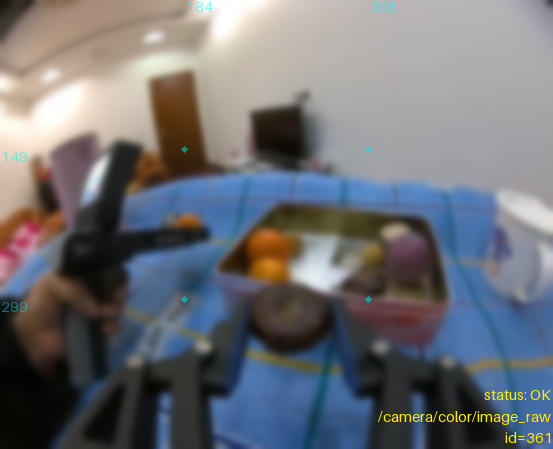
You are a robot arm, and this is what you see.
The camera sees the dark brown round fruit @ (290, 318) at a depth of 99 mm.
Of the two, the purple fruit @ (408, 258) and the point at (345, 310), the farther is the purple fruit @ (408, 258).
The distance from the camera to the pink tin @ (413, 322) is 140 mm.
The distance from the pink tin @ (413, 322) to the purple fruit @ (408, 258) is 67 mm.
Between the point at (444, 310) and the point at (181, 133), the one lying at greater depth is the point at (181, 133).
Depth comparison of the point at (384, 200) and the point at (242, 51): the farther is the point at (242, 51).
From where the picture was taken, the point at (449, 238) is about 251 mm away.
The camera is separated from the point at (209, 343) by 75 mm.
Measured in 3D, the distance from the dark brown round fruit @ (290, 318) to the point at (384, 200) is 259 mm.
